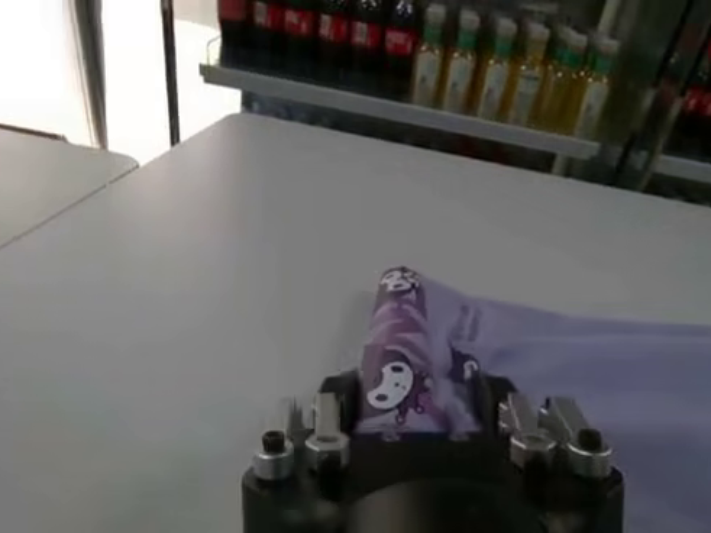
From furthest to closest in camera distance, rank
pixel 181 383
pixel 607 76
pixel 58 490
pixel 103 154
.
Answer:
pixel 607 76 → pixel 103 154 → pixel 181 383 → pixel 58 490

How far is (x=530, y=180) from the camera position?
20.75 inches

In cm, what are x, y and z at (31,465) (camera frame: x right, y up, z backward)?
(-12.7, -7.8, -19.3)

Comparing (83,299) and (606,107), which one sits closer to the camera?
(83,299)

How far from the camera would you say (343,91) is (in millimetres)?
1049

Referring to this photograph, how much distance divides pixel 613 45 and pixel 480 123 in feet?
1.003

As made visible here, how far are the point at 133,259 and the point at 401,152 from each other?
1.059ft

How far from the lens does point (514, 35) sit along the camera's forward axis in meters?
0.989

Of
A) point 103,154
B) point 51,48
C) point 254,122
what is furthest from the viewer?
point 51,48

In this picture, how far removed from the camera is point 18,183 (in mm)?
373

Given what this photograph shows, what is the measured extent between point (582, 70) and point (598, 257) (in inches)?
30.45

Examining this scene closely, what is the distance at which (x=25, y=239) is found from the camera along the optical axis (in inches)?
12.40

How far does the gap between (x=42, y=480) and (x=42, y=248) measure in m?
0.171

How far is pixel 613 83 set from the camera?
0.984 m

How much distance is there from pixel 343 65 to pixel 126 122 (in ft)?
4.170

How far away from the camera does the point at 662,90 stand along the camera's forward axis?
2.829 ft

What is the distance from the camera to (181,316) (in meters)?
0.274

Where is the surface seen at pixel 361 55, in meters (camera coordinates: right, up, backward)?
(0.014, 0.452, -1.033)

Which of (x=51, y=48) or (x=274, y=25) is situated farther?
(x=51, y=48)

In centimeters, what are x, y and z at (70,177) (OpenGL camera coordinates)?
(-22.4, 7.0, -39.0)

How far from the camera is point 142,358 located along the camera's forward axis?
0.804 ft

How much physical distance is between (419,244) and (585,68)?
85.7cm

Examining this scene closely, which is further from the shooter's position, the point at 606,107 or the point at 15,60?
the point at 15,60
